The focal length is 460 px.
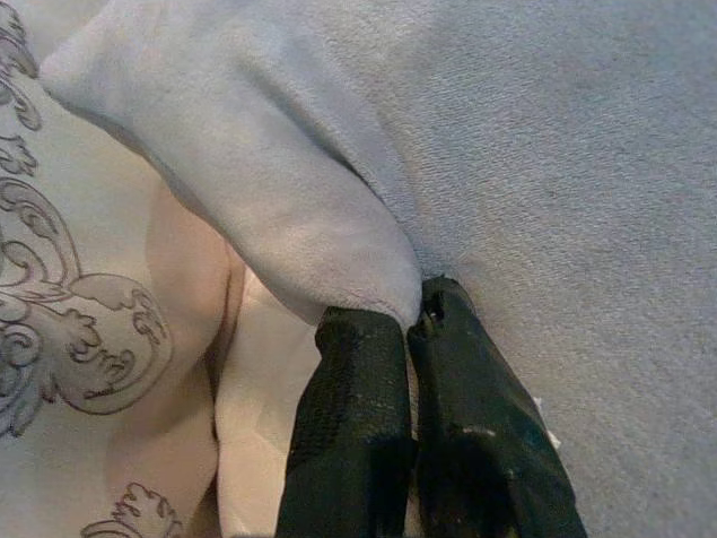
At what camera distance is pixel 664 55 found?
0.273 feet

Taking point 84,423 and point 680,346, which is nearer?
point 680,346

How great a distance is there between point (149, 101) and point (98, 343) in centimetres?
14.9

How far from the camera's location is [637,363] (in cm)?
7.9

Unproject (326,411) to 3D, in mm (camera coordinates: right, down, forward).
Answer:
(-4, 19, 63)

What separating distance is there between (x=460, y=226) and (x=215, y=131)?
5.7 cm

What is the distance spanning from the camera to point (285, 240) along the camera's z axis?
88 mm

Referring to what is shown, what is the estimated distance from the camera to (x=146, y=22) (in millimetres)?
119

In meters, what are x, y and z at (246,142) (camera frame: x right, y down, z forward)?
(-0.024, -0.027, 0.098)

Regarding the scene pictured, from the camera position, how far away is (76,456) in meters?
0.185

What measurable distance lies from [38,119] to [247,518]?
10.10 inches

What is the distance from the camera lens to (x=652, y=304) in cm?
8.0

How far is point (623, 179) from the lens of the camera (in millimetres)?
84

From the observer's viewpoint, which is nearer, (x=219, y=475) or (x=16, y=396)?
(x=16, y=396)

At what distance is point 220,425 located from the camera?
306 millimetres

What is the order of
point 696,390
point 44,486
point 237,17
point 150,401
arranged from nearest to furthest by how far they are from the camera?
point 696,390
point 237,17
point 44,486
point 150,401

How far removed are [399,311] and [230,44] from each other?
71 mm

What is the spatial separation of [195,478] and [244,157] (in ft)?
0.729

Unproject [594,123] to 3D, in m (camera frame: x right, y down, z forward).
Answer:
(0.045, -0.027, 0.087)

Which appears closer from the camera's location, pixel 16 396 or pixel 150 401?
pixel 16 396

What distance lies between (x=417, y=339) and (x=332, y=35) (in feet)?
0.218

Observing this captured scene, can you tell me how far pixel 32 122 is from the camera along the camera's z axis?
0.253 m

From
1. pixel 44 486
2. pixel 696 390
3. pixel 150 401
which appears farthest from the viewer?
pixel 150 401
